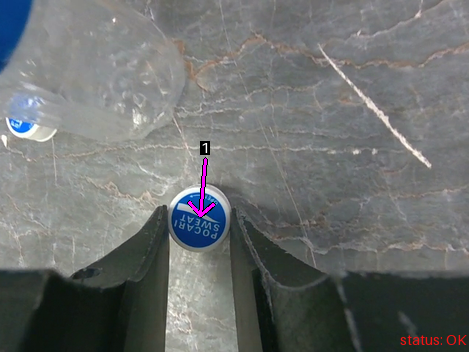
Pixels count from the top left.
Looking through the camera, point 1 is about 132 mm away.
